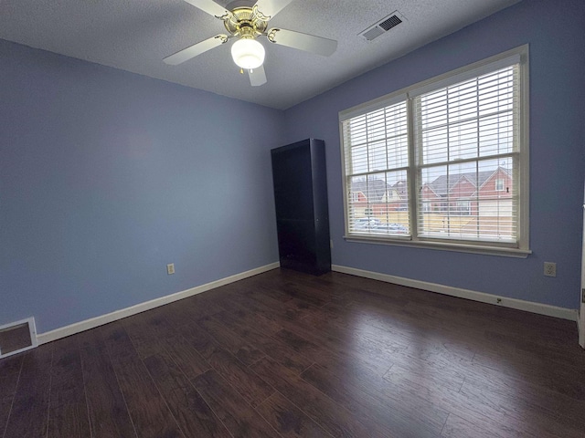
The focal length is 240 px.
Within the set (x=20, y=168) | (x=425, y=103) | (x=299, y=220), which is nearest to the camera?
(x=20, y=168)

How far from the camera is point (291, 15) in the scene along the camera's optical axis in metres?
1.90

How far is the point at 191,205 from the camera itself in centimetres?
298

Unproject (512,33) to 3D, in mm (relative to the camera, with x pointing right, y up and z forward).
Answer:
(1792, 1516, 1942)

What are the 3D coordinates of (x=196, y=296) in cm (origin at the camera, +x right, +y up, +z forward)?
(-118, -96, 295)

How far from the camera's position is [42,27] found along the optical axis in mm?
1827

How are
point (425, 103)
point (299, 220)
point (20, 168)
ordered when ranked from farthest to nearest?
point (299, 220), point (425, 103), point (20, 168)

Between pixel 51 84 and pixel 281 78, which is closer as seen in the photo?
pixel 51 84

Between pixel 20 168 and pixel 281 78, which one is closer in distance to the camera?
pixel 20 168

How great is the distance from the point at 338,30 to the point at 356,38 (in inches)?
8.8

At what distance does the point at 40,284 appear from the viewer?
208 cm

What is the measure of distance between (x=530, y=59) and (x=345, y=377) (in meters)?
2.77

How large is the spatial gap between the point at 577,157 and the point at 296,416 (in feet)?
8.60

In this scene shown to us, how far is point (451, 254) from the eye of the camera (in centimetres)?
245

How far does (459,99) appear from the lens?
2.25m

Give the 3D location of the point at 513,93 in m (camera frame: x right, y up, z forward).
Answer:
(1.85, 1.05, 2.00)

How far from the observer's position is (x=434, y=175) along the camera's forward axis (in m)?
2.49

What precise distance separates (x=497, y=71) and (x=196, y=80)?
301cm

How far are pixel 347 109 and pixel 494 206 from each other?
1.97 meters

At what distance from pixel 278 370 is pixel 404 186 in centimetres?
228

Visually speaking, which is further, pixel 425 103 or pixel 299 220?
pixel 299 220

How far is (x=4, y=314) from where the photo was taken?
1.94 metres

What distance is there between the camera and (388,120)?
9.14ft
